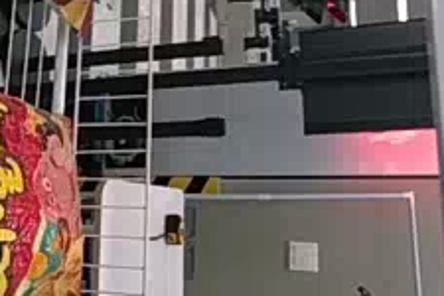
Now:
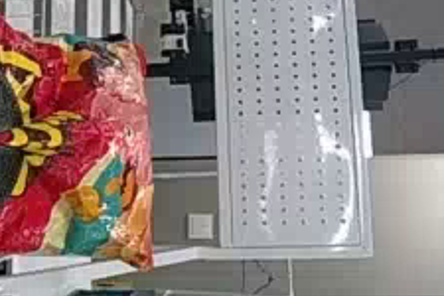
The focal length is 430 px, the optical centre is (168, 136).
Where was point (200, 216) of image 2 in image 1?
[303, 244]
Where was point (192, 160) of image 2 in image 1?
[293, 180]
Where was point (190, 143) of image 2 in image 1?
[291, 160]
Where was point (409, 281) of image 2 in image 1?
out of view
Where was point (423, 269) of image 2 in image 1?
out of view
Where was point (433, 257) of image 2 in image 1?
out of view
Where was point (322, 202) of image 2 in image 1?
out of view
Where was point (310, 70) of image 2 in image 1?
out of view
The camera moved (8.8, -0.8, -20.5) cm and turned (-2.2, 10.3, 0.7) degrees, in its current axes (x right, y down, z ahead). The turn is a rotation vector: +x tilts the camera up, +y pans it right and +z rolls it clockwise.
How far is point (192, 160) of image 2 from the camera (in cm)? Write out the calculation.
Same point in image 1: (293, 180)
Lens distortion: small
Corrected for the turn = (293, 180) rotated by (2.2, -10.3, -0.7) degrees = (213, 161)
Shift in x = 213 - 192 = 21 px
Pixels from centre = 213 - 168 = 45 px
Depth = (focal length · move right - pixels from centre · move ahead) / shift = (430 · 8.8 - 45 · (-20.5)) / 21 = (3784 - (-922.5)) / 21 = 4706.5 / 21 = 224.1 cm
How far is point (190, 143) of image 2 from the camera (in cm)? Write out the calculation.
Same point in image 1: (291, 160)
Lens distortion: small
Corrected for the turn = (291, 160) rotated by (2.2, -10.3, -0.7) degrees = (211, 142)
Shift in x = 211 - 190 = 21 px
Pixels from centre = 211 - 168 = 43 px
Depth = (focal length · move right - pixels from centre · move ahead) / shift = (430 · 8.8 - 43 · (-20.5)) / 21 = (3784 - (-881.5)) / 21 = 4665.5 / 21 = 222.2 cm
